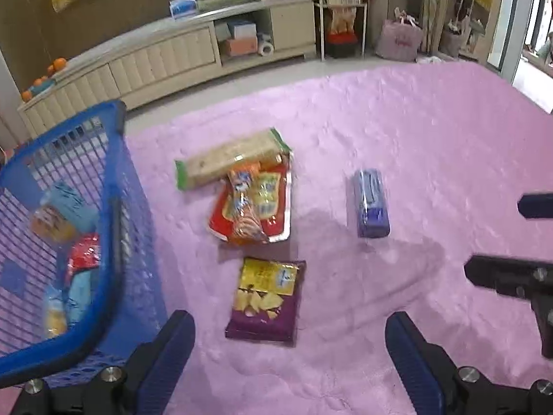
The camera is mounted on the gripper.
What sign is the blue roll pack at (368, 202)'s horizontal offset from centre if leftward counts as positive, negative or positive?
Negative.
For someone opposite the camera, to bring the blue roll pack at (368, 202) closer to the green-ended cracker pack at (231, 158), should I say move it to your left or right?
Right.
